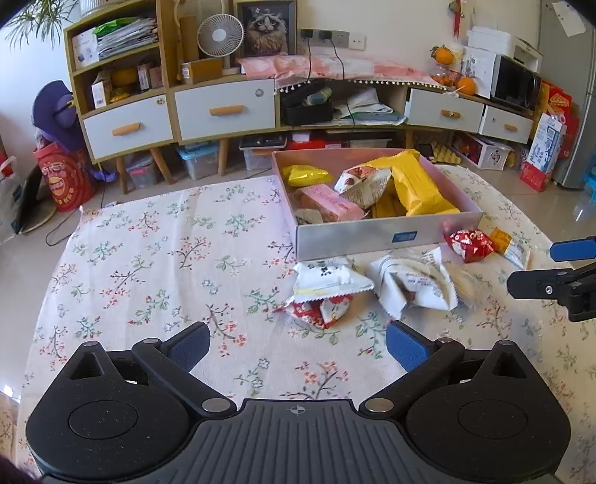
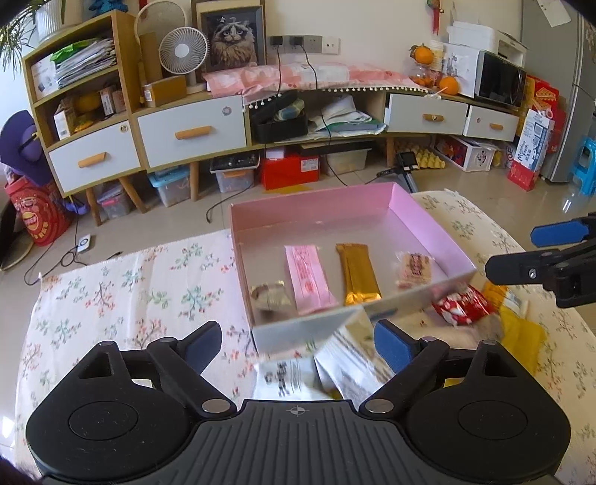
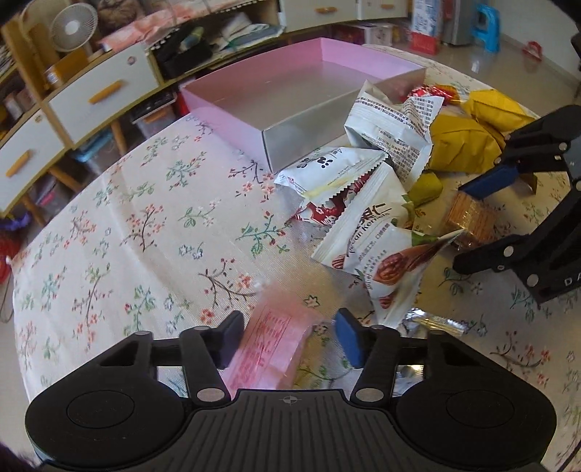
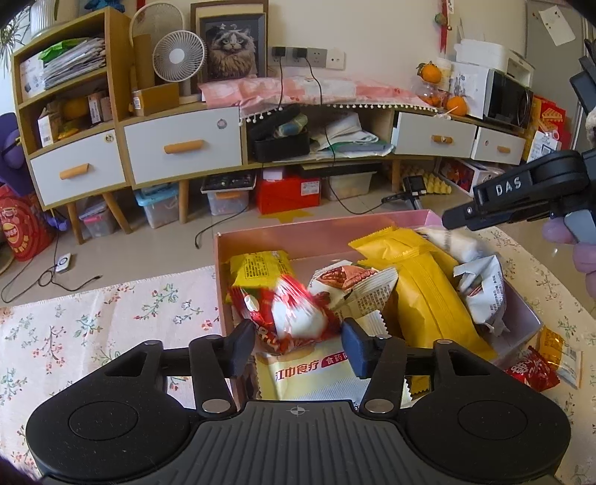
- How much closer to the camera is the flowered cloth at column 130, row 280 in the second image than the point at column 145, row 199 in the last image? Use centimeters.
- 52.6 centimeters
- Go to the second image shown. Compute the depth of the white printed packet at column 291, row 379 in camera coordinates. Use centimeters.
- 19.7 centimeters
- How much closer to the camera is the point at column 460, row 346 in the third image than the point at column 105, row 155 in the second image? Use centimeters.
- 68.3 centimeters
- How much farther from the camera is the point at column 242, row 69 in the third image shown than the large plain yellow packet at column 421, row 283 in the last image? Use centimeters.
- 13.3 centimeters
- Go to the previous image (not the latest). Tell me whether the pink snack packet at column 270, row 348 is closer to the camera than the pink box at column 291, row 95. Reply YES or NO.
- YES
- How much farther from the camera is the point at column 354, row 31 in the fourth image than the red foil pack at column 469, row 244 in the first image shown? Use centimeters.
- 59.7 centimeters
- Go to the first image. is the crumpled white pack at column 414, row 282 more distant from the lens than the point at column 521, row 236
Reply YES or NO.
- NO
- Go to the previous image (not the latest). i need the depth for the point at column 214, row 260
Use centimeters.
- 20.0 centimeters
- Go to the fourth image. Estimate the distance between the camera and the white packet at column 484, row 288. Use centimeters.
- 17.9 centimeters
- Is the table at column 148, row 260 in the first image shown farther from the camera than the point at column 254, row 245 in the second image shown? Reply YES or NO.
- NO
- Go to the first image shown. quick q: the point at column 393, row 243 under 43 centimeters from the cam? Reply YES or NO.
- YES
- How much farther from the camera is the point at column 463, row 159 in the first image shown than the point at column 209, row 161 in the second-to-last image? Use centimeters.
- 107.3 centimeters
